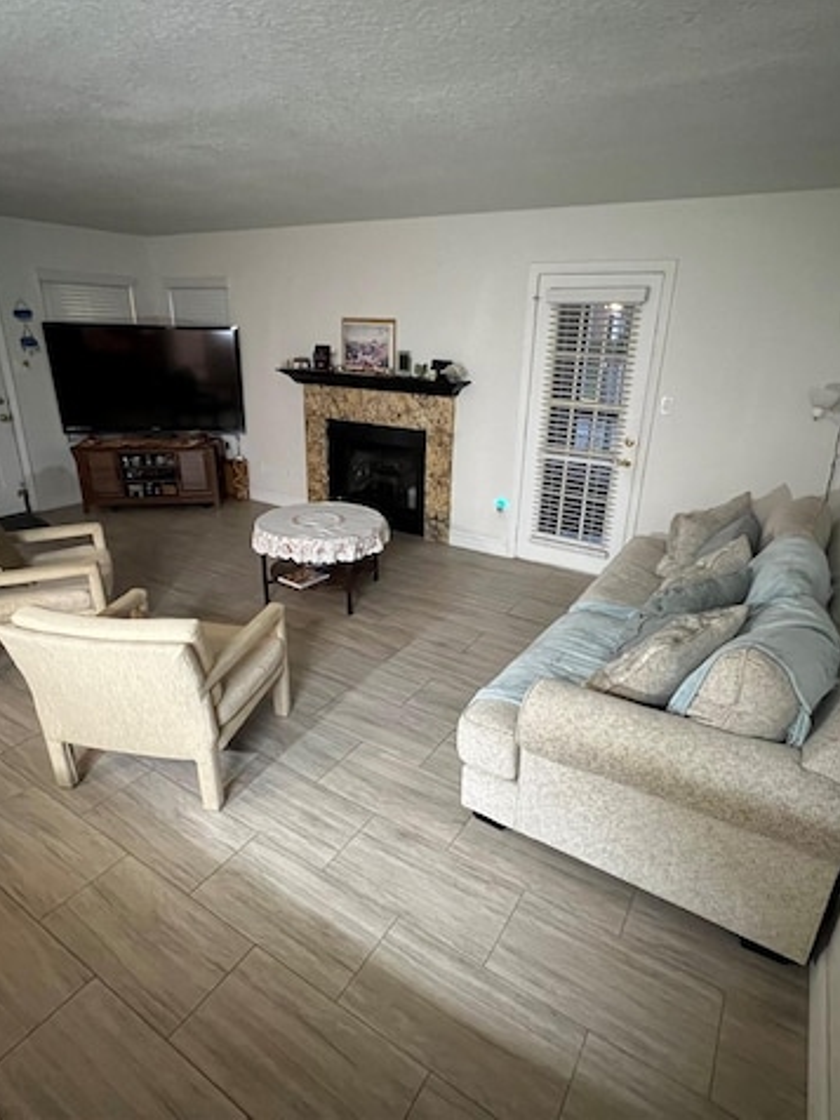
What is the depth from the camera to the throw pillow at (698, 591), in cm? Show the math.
Edges: (648, 599), (750, 586)
Physical size parallel to the image plane ≈ 37.3 cm
Apparent size = √((750 − 648)² + (599 − 586)²) = 103 px
Focal length ≈ 570 px
Distance = focal length × physical size ÷ apparent size = 570 × 37.3 ÷ 103 = 206.4 cm
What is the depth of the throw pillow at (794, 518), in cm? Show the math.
Edges: (767, 521), (831, 521)
Physical size parallel to the image plane ≈ 28.4 cm
Apparent size = 831 − 767 = 64 px
Distance = focal length × physical size ÷ apparent size = 570 × 28.4 ÷ 64 = 252.9 cm
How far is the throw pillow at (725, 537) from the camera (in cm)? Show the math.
Edges: (697, 548), (760, 545)
Physical size parallel to the image plane ≈ 29.3 cm
Apparent size = √((760 − 697)² + (548 − 545)²) = 63 px
Distance = focal length × physical size ÷ apparent size = 570 × 29.3 ÷ 63 = 265.1 cm
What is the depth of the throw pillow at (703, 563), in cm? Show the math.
Edges: (658, 575), (750, 544)
Physical size parallel to the image plane ≈ 39.7 cm
Apparent size = √((750 − 658)² + (575 − 544)²) = 97 px
Distance = focal length × physical size ÷ apparent size = 570 × 39.7 ÷ 97 = 233.3 cm
